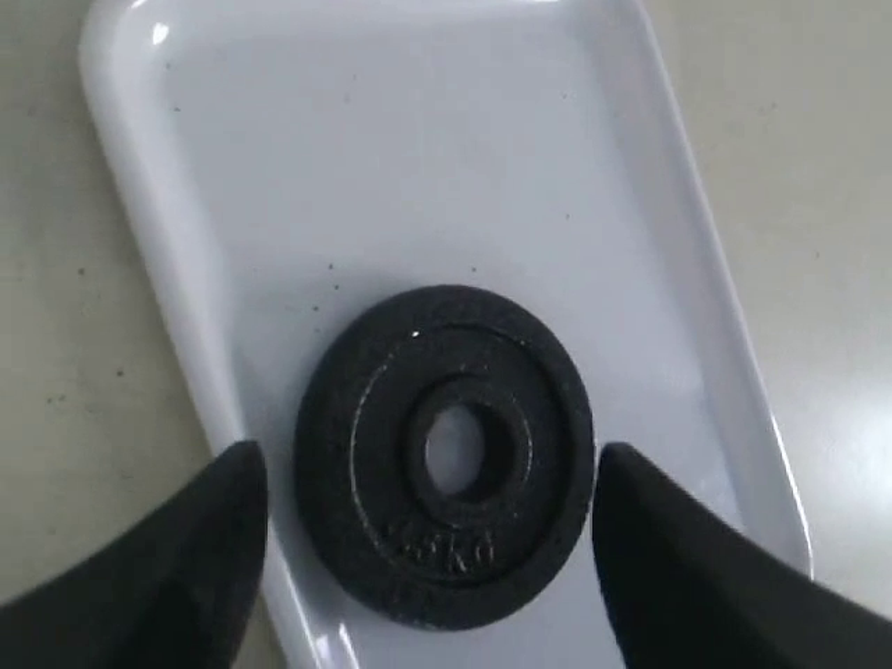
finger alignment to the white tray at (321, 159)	Left 0.033 metres and up 0.042 metres
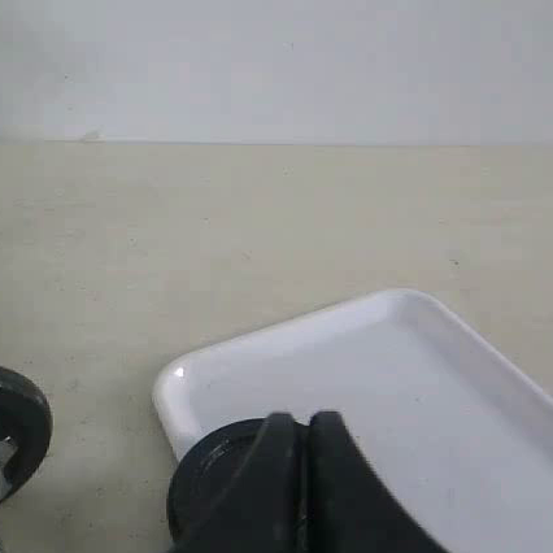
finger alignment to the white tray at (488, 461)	Right 0.096 metres and down 0.135 metres
